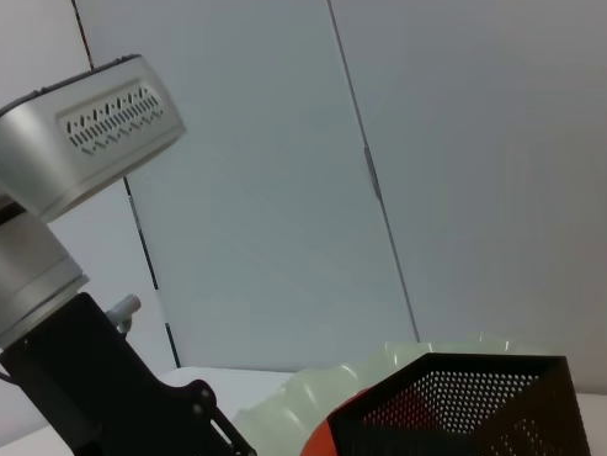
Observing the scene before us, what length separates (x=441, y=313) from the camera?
0.63 meters

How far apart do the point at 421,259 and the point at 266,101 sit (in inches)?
8.53

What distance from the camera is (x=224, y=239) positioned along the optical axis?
2.696ft

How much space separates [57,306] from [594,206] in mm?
358

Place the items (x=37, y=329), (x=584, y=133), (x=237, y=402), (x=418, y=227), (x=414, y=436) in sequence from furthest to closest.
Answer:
(x=237, y=402) > (x=418, y=227) > (x=584, y=133) > (x=37, y=329) > (x=414, y=436)

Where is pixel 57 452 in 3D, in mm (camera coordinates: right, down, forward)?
(-240, 219, 740)

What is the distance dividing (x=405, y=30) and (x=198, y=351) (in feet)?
1.65

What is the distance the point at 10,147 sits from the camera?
27.6 cm

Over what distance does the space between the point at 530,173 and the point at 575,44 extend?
0.10m

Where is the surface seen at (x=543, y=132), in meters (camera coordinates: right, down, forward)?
(0.167, -0.066, 0.520)

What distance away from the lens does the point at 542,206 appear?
53.7 cm

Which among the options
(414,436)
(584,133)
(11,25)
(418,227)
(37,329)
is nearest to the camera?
(414,436)

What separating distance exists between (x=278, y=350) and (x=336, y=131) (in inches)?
10.54

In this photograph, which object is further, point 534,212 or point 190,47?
point 190,47

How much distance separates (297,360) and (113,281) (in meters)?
0.27

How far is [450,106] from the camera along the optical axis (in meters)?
0.57

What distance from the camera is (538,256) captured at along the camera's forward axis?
1.806 feet

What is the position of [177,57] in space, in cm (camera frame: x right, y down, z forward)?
(-13.4, -18.3, 79.4)

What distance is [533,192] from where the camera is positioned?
53.9cm

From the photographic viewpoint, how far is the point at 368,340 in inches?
27.60

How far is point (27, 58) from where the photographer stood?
0.88 meters

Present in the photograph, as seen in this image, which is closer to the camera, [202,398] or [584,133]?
[202,398]

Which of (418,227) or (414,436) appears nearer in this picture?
(414,436)
